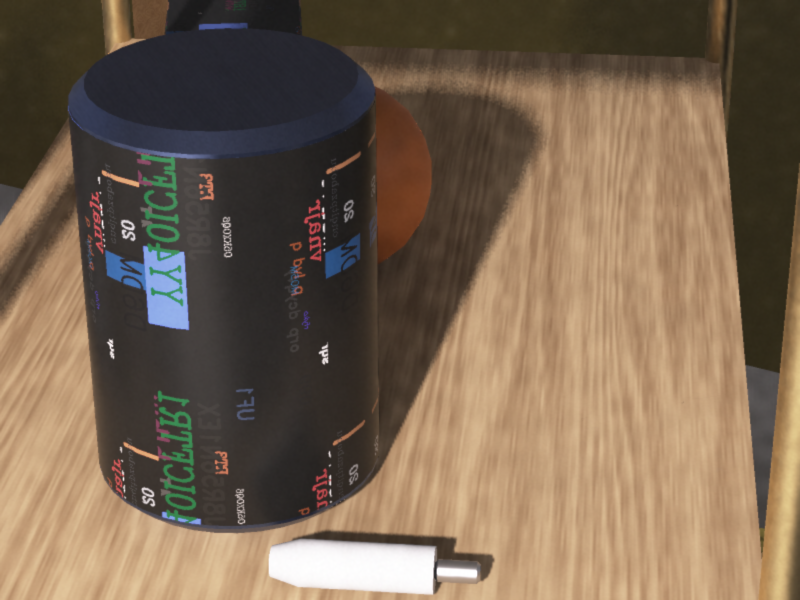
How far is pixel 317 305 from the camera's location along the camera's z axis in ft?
1.612

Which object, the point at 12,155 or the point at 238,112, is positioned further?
the point at 12,155

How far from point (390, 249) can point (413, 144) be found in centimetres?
3.3

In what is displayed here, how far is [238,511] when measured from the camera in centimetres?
51.0

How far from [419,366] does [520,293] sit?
0.054 m

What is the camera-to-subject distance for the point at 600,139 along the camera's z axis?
73.3cm

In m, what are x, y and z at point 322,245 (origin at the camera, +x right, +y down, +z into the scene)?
(-0.018, -0.013, 0.485)

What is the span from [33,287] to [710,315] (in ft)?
0.681

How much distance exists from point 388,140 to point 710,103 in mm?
192

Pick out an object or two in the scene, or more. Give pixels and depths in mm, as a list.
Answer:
- can (230,274): 478 mm

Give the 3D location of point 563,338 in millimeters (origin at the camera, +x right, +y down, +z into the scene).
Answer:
(48, 11, 605)

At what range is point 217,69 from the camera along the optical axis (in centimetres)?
49.9

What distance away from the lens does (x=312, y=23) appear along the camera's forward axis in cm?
352.6

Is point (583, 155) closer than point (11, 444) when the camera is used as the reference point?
No

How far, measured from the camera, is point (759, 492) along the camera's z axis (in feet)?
2.922

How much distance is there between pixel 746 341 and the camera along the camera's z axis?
8.326 feet

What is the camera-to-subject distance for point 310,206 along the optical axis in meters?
0.478

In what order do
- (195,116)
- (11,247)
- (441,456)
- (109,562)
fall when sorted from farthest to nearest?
(11,247) > (441,456) > (109,562) > (195,116)
